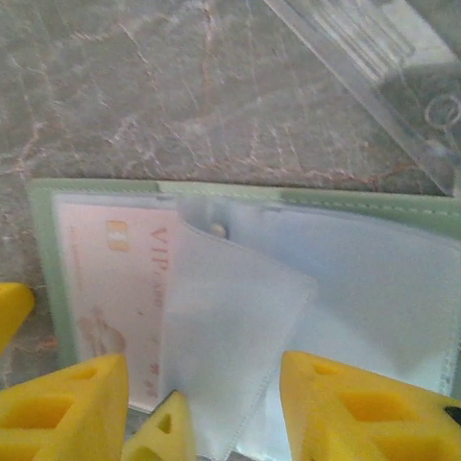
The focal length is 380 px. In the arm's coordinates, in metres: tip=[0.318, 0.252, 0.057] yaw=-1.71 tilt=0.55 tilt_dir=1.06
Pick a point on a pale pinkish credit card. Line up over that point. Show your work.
Pale pinkish credit card: pixel (116, 247)
Spot straight below the gripper: (255, 310)
Gap right in the picture ≈ -0.054 m
Gap up in the picture ≈ 0.016 m
Picture right, in the arm's axes = (cos(yaw), sin(yaw)) = (cos(-1.71), sin(-1.71)) = (-0.139, -0.990)
Picture up, in the arm's axes = (-sin(yaw), cos(yaw)) = (0.990, -0.139)
Move = gap right × picture right + gap up × picture up = -0.054 × (-0.139, -0.990) + 0.016 × (0.990, -0.139) = (0.023, 0.051) m
Target = tip + move = (0.318, 0.252) + (0.023, 0.051) = (0.341, 0.303) m
Distance to move = √(0.023² + 0.051²) = 0.056 m
Lined up to begin with (within 0.02 m)? 0.056 ≥ 0.02, so no
